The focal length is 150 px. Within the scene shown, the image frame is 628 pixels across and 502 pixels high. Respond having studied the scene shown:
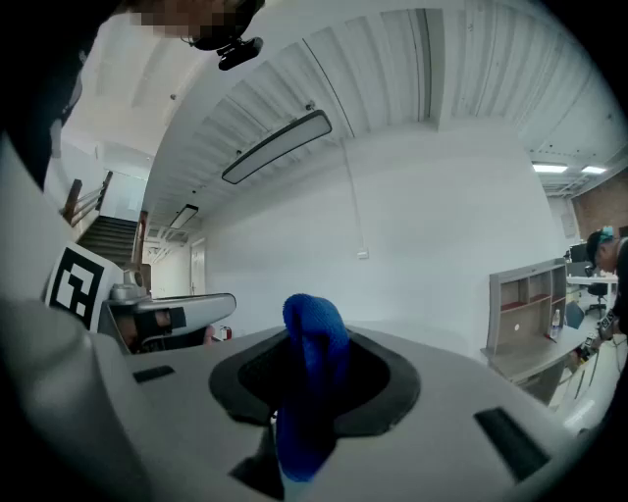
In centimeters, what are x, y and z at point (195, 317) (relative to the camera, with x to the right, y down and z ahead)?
(-11.9, 6.4, 11.5)

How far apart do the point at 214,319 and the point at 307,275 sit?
1.327m

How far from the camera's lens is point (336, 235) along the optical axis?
4.402 ft

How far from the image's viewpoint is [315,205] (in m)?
1.471

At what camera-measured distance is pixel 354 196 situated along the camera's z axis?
1284mm

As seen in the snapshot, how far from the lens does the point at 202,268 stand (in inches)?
106.58

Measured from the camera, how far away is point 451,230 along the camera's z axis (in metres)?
0.887

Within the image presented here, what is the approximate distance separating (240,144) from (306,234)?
4.078ft

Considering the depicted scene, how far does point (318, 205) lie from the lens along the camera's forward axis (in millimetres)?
1454

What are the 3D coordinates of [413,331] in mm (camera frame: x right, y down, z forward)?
(769, 631, 960)

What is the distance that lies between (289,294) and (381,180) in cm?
143.2

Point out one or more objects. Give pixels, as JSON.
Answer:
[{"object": "blue fuzzy cloth", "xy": [314, 338]}]

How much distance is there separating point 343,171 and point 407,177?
0.604 meters

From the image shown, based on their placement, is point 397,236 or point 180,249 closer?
point 397,236

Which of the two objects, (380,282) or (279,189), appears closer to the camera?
(380,282)

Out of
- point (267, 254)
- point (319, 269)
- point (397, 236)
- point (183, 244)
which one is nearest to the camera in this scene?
point (397, 236)

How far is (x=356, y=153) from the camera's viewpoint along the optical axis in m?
1.301

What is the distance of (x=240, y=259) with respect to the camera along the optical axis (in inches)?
78.91
